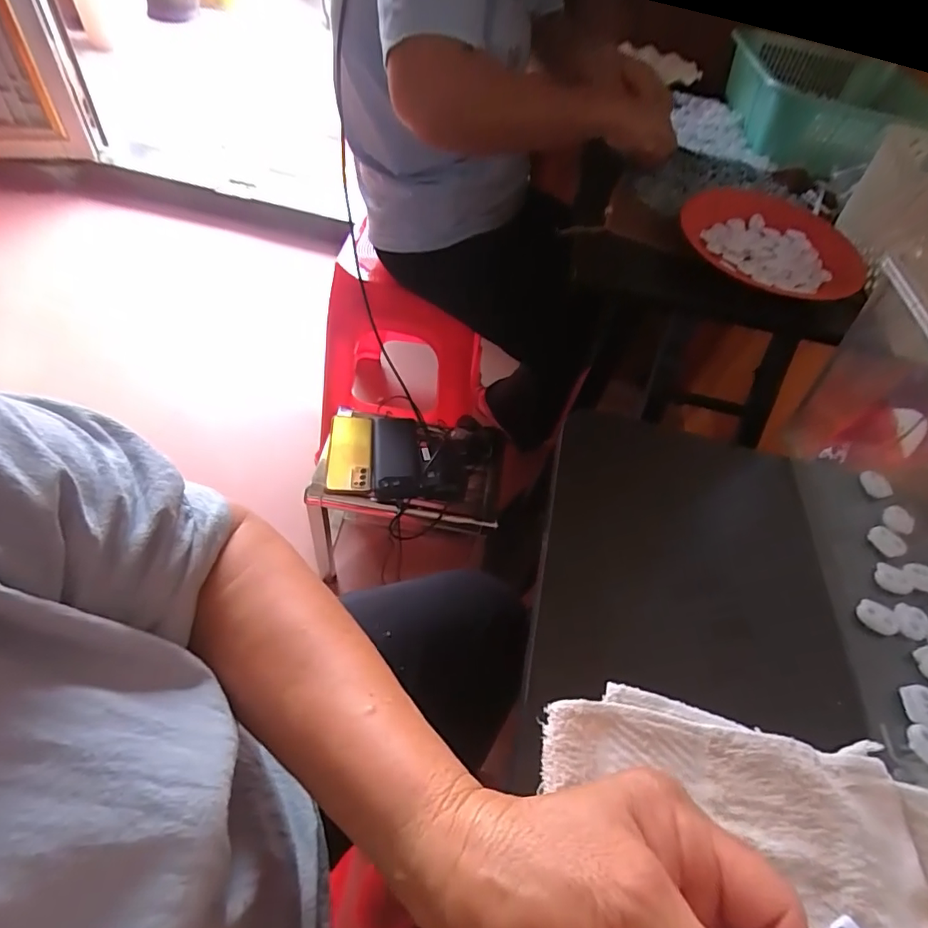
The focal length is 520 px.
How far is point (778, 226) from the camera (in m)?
0.57
